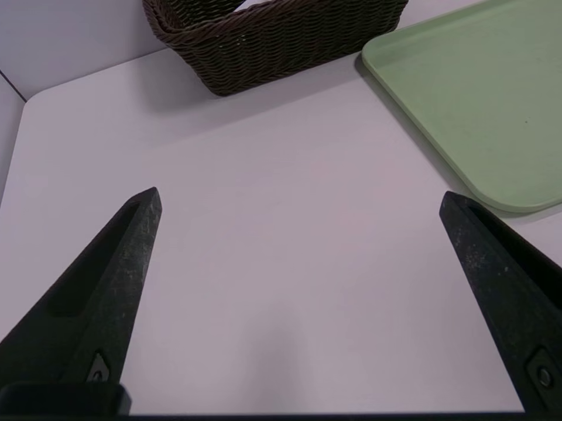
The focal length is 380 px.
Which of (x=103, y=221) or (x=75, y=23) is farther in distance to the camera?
(x=75, y=23)

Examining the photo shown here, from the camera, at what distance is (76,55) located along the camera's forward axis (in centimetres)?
51.1

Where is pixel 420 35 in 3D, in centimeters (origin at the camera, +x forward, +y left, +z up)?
(43.6, -16.0, 20.1)

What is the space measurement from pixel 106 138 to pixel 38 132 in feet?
0.372

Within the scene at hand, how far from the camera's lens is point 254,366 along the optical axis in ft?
0.829

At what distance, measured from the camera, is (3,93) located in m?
0.486

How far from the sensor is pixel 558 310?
7.6 cm

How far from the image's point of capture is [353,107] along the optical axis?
1.279 ft

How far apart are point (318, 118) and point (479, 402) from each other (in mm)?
278

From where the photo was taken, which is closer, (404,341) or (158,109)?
(404,341)

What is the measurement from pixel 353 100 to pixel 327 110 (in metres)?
0.030

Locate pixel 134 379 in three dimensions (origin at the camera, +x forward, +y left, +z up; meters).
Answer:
(0.262, 0.103, -0.119)

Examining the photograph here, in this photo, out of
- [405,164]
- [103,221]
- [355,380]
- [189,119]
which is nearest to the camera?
[355,380]

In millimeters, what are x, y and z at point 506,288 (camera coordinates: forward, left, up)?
(90, -53, -19)

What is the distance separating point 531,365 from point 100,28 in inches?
22.76

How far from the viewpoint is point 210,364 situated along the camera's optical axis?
25.8cm

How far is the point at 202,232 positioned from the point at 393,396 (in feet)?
0.636

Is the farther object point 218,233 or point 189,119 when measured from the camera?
point 189,119

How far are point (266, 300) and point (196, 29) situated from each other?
0.248 metres

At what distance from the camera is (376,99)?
0.391 metres

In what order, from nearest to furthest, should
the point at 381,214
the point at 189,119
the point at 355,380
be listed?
the point at 355,380, the point at 381,214, the point at 189,119

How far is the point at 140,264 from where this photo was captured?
102mm

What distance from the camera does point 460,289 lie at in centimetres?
25.8
